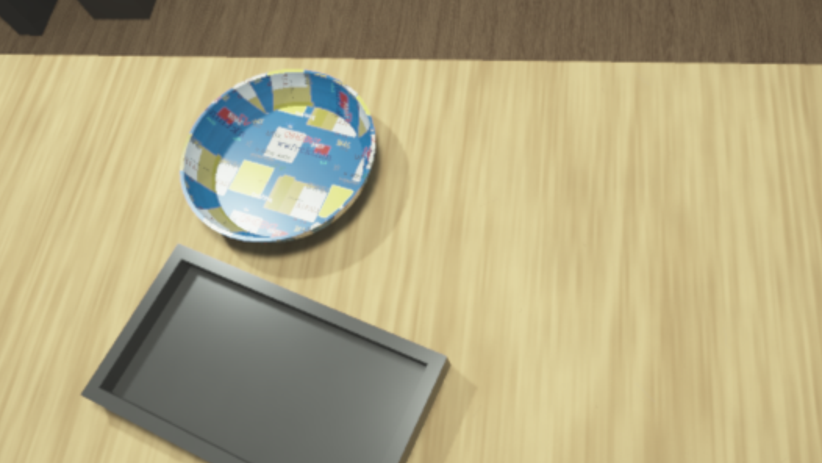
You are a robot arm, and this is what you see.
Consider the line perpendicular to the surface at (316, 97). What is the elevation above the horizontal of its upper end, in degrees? About 32 deg
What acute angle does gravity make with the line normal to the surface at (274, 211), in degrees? About 0 deg
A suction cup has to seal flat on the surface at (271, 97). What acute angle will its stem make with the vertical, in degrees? About 60 deg
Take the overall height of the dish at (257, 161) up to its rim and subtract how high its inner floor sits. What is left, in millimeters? About 23 millimetres
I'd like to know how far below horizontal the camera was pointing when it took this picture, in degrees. About 62 deg
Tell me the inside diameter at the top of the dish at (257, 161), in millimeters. About 123 millimetres
